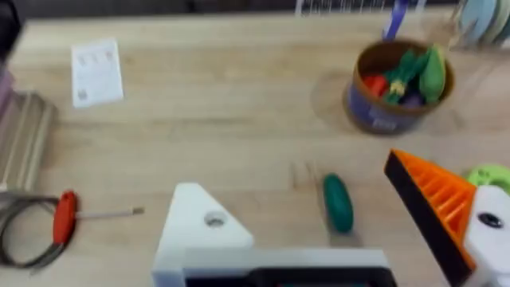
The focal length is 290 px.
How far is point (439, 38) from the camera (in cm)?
58.7
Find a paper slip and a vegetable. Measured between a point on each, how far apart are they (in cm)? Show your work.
Paper slip: pixel (98, 72), depth ≈ 58.0 cm
Vegetable: pixel (337, 202), depth ≈ 40.4 cm
Gap across the image ≈ 48.3 cm
Depth gap = 58.0 − 40.4 = 17.6 cm
Distance = √(gap across the image² + depth gap²) = √(48.3² + 17.6²) = 51.4 cm
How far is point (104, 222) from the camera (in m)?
0.433
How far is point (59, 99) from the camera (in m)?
0.553
